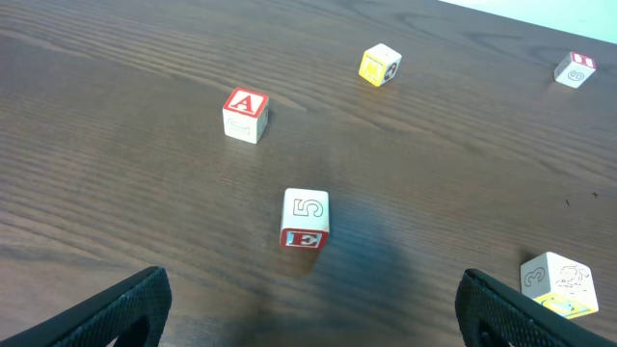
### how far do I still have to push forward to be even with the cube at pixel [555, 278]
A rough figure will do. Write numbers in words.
eight centimetres

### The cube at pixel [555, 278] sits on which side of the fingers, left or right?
right

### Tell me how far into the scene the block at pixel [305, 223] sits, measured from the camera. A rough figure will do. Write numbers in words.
twenty centimetres

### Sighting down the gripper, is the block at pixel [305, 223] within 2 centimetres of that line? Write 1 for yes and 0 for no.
0

